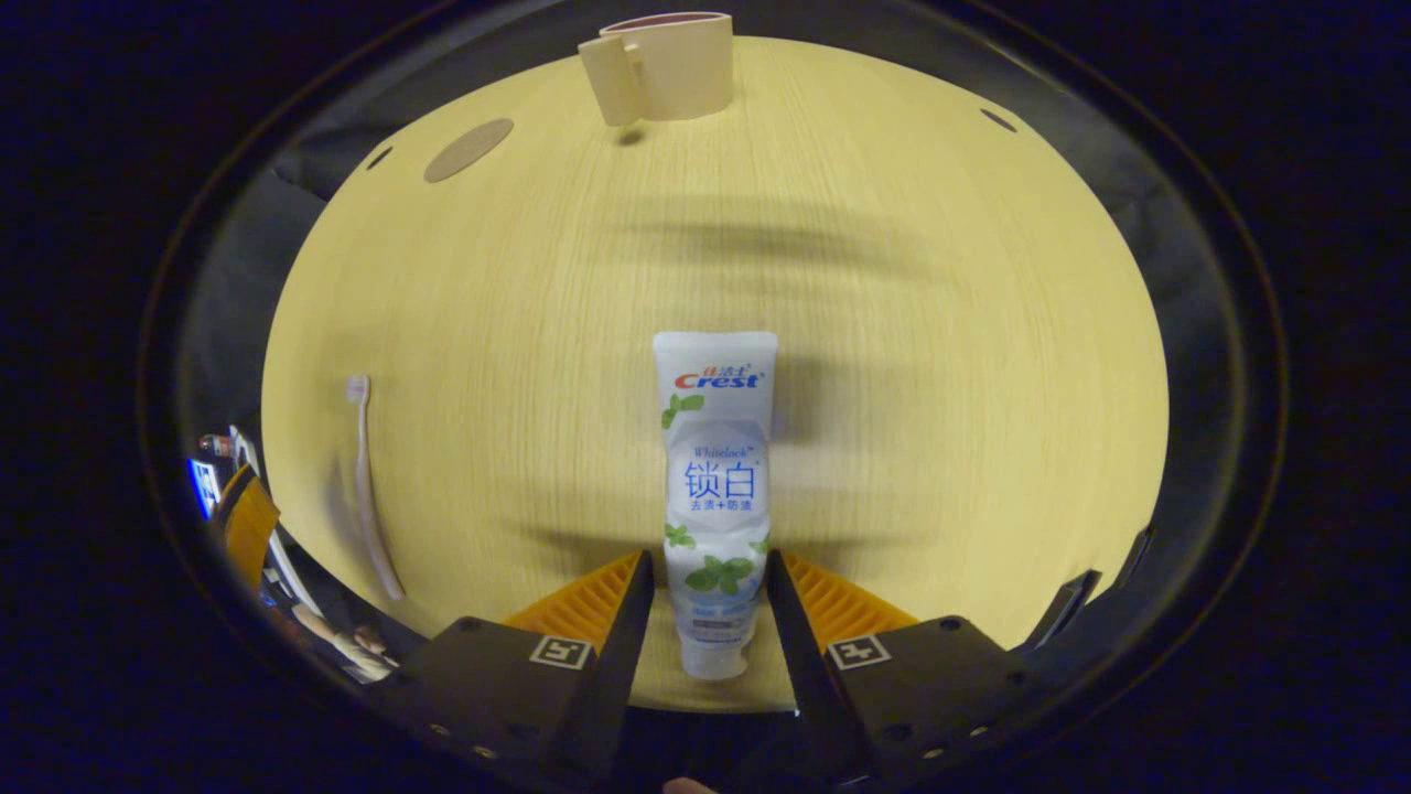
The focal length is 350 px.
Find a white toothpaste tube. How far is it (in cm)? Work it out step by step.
Pixel: (717, 474)
Edge pixels: (666, 506), (767, 507)
Size in the image = √((767 - 666)² + (507 - 506)²) = 101 px
Real size ≈ 3.4 cm
Distance = focal length · real size / size in the image = 350 · 3.4 / 101 = 11.8 cm
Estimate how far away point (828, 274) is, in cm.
14.0
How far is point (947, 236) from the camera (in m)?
0.138
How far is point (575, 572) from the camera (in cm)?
13.6
